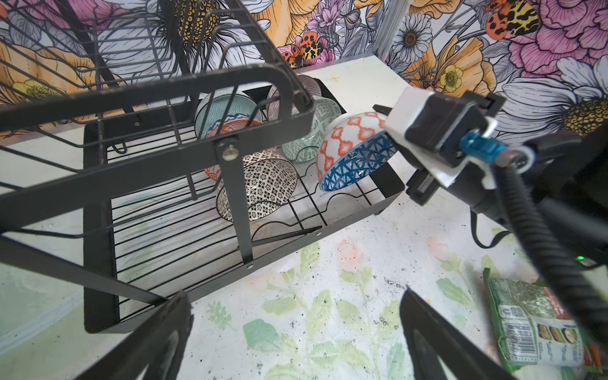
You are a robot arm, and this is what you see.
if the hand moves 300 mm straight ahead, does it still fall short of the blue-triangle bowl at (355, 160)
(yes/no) No
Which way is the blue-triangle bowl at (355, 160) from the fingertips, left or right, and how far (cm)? 6.9 cm to the right
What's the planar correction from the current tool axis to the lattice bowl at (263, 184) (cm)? 5.0 cm to the left, 6.9 cm down
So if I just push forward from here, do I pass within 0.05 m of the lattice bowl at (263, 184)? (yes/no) No
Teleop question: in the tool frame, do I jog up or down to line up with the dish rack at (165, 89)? Up
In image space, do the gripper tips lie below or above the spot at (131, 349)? Above
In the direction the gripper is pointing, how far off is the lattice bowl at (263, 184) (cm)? 24.8 cm
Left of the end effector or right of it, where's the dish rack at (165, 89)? Left
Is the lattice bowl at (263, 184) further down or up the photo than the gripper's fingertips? Up
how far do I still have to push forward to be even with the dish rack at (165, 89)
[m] 0.018 m
